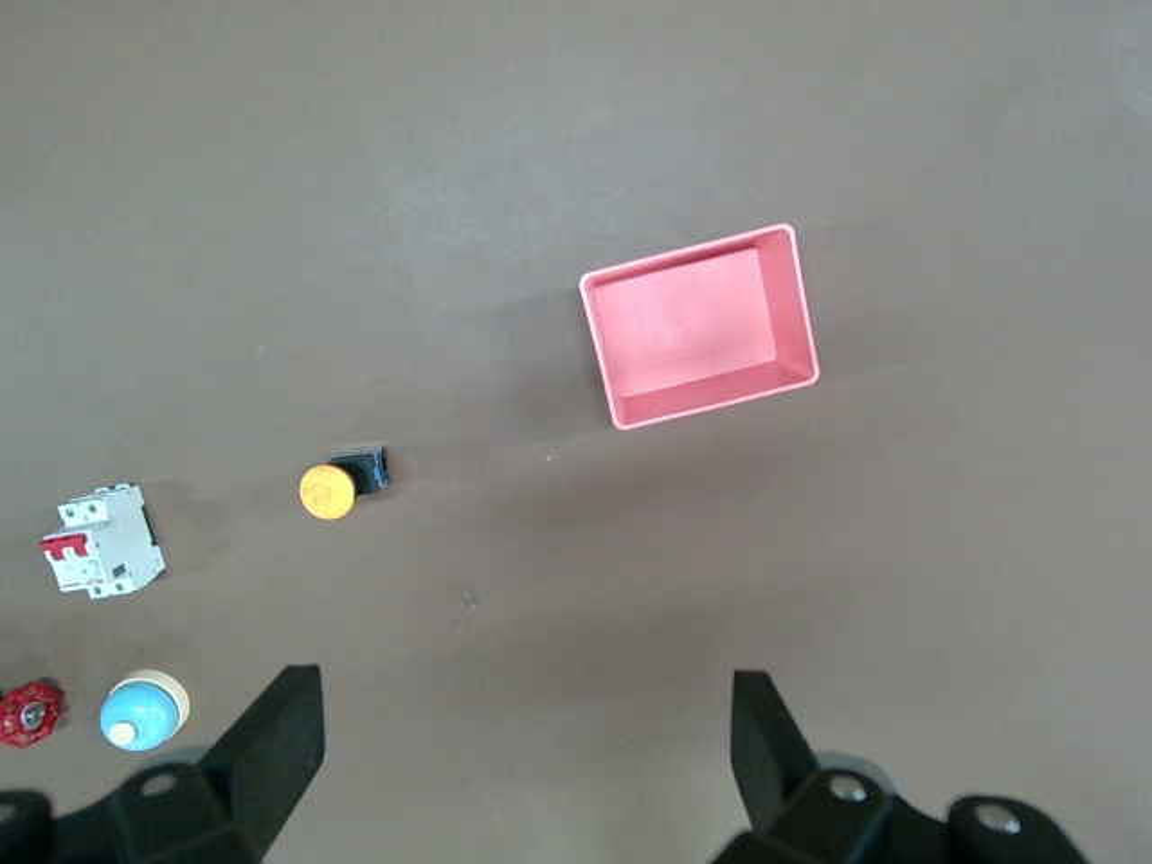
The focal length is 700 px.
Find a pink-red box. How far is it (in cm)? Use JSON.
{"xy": [702, 328], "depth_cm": 53.0}
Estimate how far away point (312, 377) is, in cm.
54.0
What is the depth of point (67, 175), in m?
0.51
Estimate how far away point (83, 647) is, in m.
0.59
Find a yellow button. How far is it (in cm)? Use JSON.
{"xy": [326, 485], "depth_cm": 48.0}
